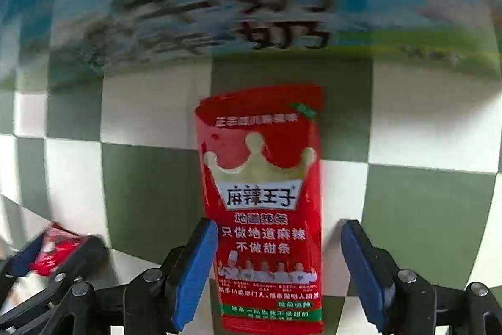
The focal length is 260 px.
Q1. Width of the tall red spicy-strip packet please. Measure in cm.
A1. 5.4 centimetres

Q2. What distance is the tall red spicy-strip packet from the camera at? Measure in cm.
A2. 11.4 centimetres

